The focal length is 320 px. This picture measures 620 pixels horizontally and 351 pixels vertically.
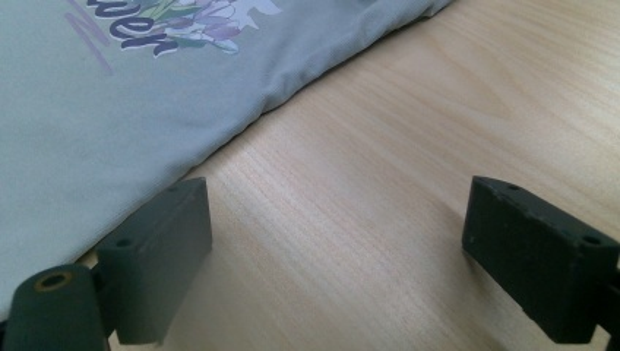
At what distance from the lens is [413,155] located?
0.387 ft

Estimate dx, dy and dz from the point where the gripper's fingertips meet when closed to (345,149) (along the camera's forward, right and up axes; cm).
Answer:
(0.7, 0.5, 1.6)

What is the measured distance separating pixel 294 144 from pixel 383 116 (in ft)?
0.123

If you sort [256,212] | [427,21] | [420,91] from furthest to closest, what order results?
[427,21] > [420,91] > [256,212]

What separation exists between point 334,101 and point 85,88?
0.345 feet

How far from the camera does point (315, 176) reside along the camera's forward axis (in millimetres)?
114

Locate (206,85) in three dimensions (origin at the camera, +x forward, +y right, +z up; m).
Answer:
(0.133, -0.043, 0.038)

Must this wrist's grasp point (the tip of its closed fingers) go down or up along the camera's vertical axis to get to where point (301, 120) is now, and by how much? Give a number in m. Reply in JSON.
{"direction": "up", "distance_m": 0.028}

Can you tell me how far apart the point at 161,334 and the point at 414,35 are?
0.501 ft

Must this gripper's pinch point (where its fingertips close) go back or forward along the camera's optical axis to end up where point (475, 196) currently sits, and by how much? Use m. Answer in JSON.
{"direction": "back", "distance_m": 0.029}

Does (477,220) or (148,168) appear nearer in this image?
(477,220)

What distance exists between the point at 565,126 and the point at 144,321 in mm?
154

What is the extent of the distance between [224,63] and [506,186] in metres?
0.118

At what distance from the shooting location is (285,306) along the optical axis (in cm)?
9.3

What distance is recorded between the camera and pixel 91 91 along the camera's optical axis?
133mm

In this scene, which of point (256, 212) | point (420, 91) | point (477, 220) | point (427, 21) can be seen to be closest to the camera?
point (477, 220)

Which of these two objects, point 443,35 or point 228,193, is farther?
point 443,35

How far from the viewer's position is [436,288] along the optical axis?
0.095m

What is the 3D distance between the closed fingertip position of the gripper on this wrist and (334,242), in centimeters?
1.8

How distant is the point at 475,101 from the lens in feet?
0.427

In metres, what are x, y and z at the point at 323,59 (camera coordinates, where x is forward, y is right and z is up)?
(0.134, 0.006, 0.049)

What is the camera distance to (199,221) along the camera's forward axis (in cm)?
8.3

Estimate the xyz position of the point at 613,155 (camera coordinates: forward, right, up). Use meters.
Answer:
(0.117, 0.113, 0.007)

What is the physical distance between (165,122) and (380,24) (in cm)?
10.1

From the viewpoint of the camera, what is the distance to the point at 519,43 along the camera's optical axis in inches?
5.78

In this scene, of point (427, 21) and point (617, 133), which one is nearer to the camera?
point (617, 133)

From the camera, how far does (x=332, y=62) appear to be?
5.31 inches
